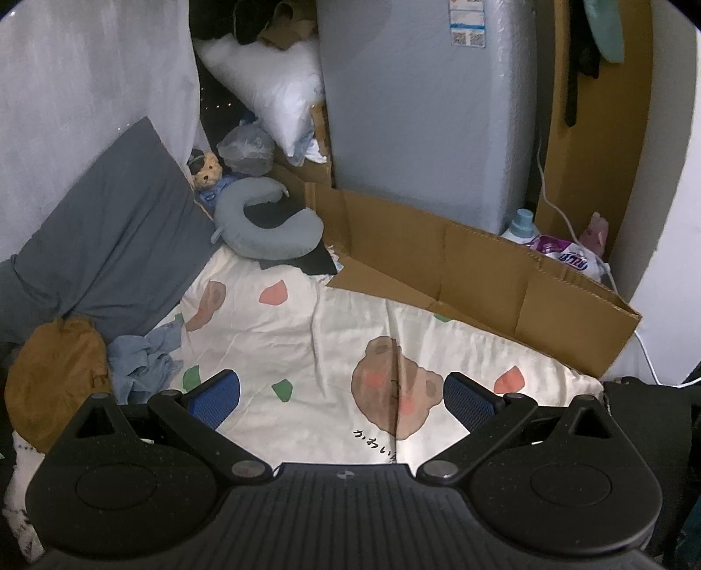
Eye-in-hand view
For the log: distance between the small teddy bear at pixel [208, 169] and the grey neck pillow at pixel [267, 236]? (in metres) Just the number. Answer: 0.291
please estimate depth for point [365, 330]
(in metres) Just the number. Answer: 0.735
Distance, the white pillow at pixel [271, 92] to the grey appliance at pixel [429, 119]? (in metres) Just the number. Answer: 0.395
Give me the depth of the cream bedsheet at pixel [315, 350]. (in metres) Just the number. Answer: 0.706
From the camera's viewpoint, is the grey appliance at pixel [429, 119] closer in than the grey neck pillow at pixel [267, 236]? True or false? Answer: True.
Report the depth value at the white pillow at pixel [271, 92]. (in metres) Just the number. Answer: 0.682
